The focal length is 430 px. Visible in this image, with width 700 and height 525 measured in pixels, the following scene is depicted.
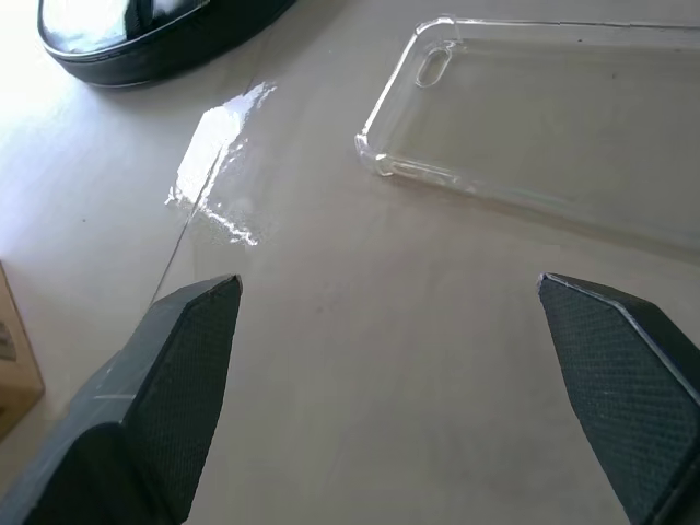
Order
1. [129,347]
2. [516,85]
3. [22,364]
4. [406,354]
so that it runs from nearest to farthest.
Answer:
[129,347]
[406,354]
[516,85]
[22,364]

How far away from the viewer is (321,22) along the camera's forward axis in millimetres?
210

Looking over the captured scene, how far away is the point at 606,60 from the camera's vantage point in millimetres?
137

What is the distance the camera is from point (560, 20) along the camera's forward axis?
15.0 centimetres

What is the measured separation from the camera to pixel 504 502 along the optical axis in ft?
0.299

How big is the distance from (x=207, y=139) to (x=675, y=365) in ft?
0.672

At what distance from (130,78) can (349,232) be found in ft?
0.566

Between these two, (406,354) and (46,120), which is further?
(46,120)

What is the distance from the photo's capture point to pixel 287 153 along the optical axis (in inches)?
7.25

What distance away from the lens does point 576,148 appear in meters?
0.129

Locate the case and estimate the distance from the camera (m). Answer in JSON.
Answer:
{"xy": [546, 108], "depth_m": 0.139}

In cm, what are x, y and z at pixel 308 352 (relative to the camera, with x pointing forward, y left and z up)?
(14.1, 1.3, -2.9)

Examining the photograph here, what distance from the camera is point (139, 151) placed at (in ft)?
0.762

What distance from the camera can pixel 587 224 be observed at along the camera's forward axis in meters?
0.118

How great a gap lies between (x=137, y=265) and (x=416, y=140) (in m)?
0.137

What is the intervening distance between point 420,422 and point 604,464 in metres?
0.049

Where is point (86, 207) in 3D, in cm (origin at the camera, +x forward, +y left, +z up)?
(23.5, 14.5, 3.1)

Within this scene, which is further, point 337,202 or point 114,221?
point 114,221
